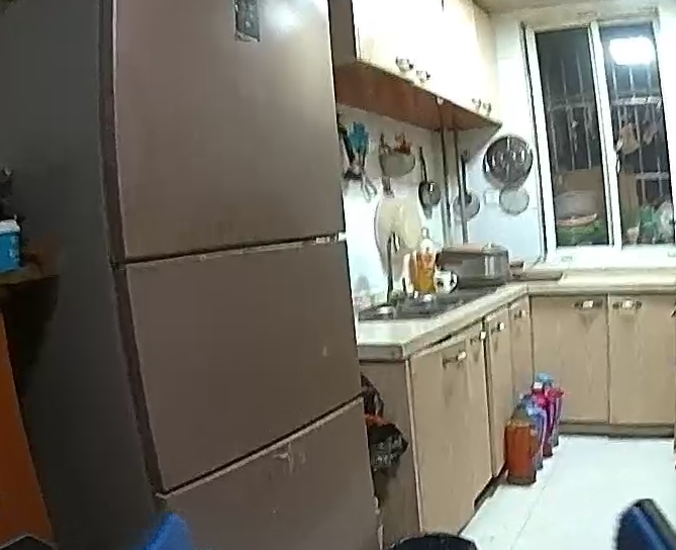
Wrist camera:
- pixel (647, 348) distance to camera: 2.7 m
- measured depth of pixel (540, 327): 2.9 m
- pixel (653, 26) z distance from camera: 3.0 m
